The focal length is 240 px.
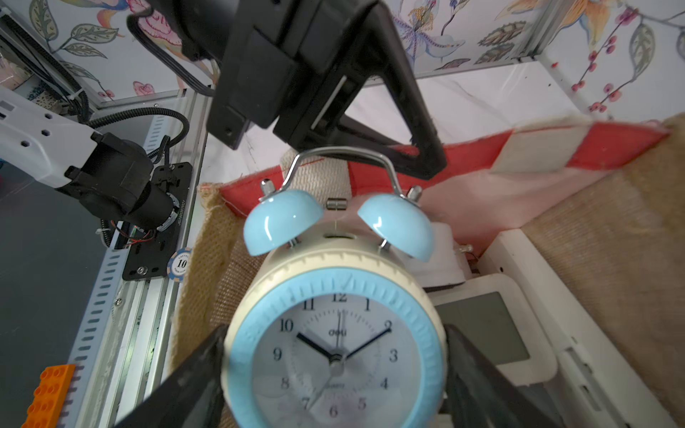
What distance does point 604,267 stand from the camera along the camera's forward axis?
0.152 meters

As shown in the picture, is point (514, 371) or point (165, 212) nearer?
point (514, 371)

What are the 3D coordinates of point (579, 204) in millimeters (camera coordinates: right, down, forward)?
(161, 0, 157)

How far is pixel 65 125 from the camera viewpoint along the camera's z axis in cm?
25.9

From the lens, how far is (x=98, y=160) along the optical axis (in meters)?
0.280

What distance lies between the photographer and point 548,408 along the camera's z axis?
174 mm

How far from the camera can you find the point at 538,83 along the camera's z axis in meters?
0.467

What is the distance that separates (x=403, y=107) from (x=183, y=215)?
0.416m

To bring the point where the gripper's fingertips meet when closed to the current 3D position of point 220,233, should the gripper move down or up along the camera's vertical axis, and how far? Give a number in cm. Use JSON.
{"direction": "up", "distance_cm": 3.6}

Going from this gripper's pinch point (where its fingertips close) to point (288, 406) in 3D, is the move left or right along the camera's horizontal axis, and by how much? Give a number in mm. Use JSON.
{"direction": "left", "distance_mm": 19}

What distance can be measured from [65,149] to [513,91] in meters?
0.684

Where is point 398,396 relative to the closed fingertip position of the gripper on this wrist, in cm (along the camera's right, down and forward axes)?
(2.5, 2.0, -0.1)

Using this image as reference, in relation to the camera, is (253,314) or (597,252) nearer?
(253,314)

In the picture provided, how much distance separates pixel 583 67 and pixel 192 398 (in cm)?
70.5

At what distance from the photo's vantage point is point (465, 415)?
8.3cm

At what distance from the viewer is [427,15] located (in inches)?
19.50

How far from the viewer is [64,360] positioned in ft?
1.059

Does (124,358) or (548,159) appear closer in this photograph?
(548,159)

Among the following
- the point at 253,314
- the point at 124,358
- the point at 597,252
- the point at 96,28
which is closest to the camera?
the point at 253,314

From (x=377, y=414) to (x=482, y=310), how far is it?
4.97 inches

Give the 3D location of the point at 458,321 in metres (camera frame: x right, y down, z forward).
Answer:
(0.092, 0.081, 0.178)

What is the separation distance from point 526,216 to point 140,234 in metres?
0.511

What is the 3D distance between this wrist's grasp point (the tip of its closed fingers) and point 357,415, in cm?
2.9

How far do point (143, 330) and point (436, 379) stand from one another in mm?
402

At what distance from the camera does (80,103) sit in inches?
20.94

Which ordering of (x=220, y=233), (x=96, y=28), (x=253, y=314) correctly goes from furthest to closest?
(x=96, y=28) → (x=220, y=233) → (x=253, y=314)

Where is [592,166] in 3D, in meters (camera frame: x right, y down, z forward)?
(0.143, -0.020, 0.133)
